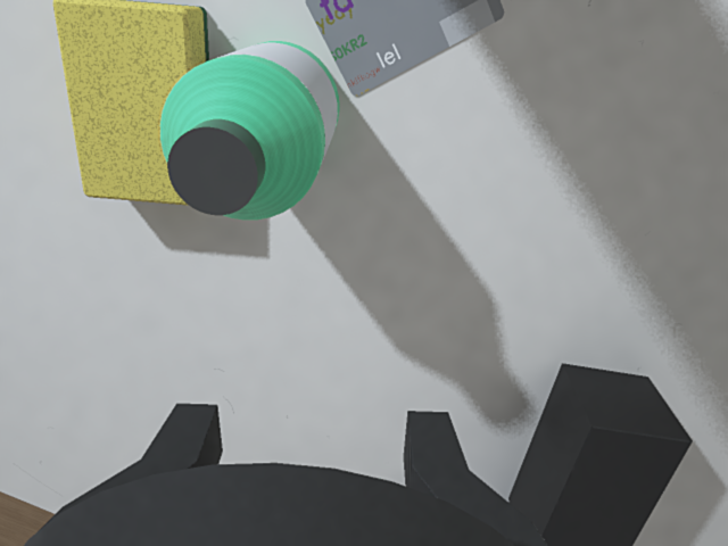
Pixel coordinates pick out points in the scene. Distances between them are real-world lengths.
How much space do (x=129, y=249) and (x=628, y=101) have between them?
299 mm

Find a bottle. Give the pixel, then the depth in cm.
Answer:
[249, 130], 19.0 cm

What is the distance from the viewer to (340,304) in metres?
0.351

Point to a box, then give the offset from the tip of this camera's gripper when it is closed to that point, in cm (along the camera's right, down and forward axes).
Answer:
(598, 458), offset (14.9, 7.1, 19.2)

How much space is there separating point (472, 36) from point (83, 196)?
23.8cm

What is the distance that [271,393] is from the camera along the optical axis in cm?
38.6

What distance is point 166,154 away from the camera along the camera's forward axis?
8.47 inches

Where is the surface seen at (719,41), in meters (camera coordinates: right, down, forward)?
(0.178, -0.116, 0.275)

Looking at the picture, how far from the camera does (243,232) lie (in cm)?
33.1

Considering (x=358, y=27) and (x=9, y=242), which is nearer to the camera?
(x=358, y=27)

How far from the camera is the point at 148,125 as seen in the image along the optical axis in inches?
10.71

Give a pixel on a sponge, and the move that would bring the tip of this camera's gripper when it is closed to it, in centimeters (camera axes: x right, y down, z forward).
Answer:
[125, 89], offset (-10.3, -12.6, 13.6)

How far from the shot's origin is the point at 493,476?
41.3cm

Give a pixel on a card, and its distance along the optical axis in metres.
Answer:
(395, 33), 0.278 metres

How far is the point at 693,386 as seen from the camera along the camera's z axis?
14.55 inches

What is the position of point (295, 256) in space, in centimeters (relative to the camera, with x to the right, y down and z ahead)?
(-4.2, -1.0, 33.7)

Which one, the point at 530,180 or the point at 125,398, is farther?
the point at 125,398

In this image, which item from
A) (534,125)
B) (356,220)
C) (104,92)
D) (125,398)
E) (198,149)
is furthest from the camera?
(125,398)

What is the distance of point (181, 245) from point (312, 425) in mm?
160

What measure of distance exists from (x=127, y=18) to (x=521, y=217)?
0.748 feet

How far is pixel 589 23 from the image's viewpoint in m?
0.273
